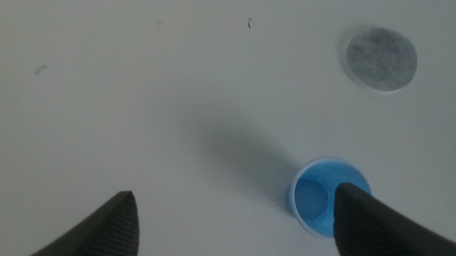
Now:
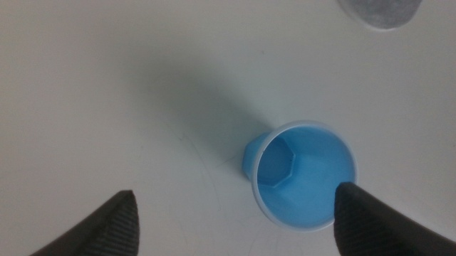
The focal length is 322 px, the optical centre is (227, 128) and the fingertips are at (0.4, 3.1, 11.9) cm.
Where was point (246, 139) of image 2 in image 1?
[287, 182]
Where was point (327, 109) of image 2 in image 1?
[351, 156]
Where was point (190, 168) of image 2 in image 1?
[245, 206]
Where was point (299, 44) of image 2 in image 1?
[322, 108]
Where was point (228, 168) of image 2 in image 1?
[275, 206]
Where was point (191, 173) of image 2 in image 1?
[246, 211]
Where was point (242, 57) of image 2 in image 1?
[279, 121]
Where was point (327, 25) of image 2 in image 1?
[342, 93]
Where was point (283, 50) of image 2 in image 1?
[310, 114]
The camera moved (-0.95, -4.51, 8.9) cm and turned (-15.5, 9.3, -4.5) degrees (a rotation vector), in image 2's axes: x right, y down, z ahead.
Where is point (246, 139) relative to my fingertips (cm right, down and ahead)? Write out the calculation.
Same point in image 1: (287, 182)
Lens distortion: small
With the camera's turn undone = (287, 182) rotated by (15.5, -9.3, 4.5) degrees = (233, 96)
Parallax in y = 96 - 139 = -43 px
Pixels from centre = 96 - 128 = -32 px
Depth = (focal length * move down - pixels from centre * move ahead) / parallax = (322 * (-4.51) - (-32) * 8.9) / (-43) = (-1452.22 - (-284.8)) / (-43) = -1167.42 / (-43) = 27.1 cm
Right of the camera = (x - centre x) * depth / focal length = (246 - 227) * 27.1 / 322 = 1.6 cm
Down from the camera = (y - centre y) * depth / focal length = (139 - 128) * 27.1 / 322 = 0.9 cm
From the fingertips = (right, down, depth) - fingertips = (1.6, 0.9, 27.1) - (0.4, 3.1, 11.9) = (1.2, -2.2, 15.2) cm
Between the fingers? no
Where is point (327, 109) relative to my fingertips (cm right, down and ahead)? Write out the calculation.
Same point in image 1: (351, 156)
Lens distortion: small
With the camera's turn undone = (351, 156) rotated by (15.5, -9.3, 4.5) degrees = (296, 76)
Parallax in y = 76 - 109 = -33 px
Pixels from centre = 76 - 128 = -52 px
Depth = (focal length * move down - pixels from centre * move ahead) / parallax = (322 * (-4.51) - (-52) * 8.9) / (-33) = (-1452.22 - (-462.8)) / (-33) = -989.42 / (-33) = 30.0 cm
Right of the camera = (x - centre x) * depth / focal length = (327 - 227) * 30.0 / 322 = 9.3 cm
Down from the camera = (y - centre y) * depth / focal length = (109 - 128) * 30.0 / 322 = -1.8 cm
From the fingertips = (right, down, depth) - fingertips = (9.3, -1.8, 30.0) - (0.4, 3.1, 11.9) = (8.9, -4.9, 18.1) cm
Between the fingers? no
